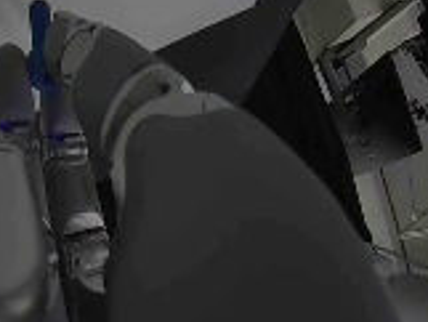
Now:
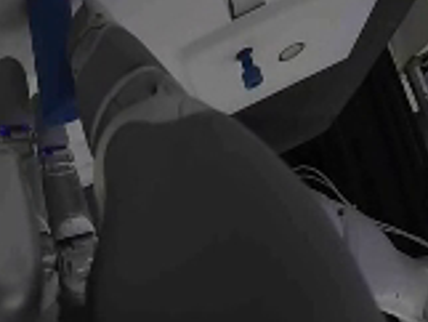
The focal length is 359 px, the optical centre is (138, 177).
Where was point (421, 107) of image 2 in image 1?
[334, 98]
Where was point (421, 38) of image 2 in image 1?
[333, 28]
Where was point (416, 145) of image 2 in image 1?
[328, 132]
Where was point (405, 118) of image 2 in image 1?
[317, 106]
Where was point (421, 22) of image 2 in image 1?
[332, 10]
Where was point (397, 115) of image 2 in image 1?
[309, 102]
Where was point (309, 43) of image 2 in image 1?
out of view
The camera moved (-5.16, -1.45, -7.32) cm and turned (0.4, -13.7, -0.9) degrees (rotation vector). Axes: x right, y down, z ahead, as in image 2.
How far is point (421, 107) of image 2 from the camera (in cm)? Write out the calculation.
In image 1: (334, 98)
Lens distortion: too large to triangulate
Depth ≈ 116.0 cm
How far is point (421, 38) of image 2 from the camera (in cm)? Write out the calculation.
In image 1: (333, 28)
Lens distortion: too large to triangulate
Depth ≈ 105.7 cm
